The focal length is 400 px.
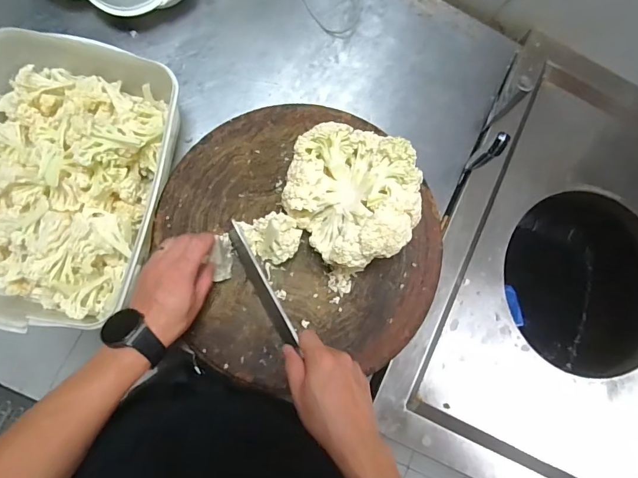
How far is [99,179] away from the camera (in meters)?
0.544

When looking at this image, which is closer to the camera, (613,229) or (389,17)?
(389,17)

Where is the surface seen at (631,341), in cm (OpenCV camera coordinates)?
(67.0, 21.9, 88.1)

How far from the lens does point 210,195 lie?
571 millimetres

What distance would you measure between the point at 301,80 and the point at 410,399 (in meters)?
0.574

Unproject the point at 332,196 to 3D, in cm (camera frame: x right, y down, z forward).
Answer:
(1.7, -5.6, 52.8)

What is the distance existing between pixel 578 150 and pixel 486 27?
0.305 metres

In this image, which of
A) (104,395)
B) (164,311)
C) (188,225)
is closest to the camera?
(104,395)

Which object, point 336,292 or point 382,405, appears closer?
point 336,292

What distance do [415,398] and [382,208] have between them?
35.0cm

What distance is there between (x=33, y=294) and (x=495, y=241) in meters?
0.762

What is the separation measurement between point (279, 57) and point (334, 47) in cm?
10.6

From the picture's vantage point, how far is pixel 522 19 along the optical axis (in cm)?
79.6

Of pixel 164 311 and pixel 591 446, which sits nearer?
pixel 164 311

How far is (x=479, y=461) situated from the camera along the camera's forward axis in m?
0.654

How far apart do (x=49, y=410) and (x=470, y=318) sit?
615mm

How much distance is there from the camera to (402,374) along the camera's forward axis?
2.129 ft

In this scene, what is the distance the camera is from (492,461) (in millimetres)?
660

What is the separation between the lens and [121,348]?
1.343 feet

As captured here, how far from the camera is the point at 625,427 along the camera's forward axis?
2.435 ft

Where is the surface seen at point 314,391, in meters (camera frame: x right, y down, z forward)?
(-0.005, 0.153, 0.400)

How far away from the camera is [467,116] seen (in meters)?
0.756

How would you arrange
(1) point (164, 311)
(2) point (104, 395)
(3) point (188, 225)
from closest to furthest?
(2) point (104, 395) → (1) point (164, 311) → (3) point (188, 225)
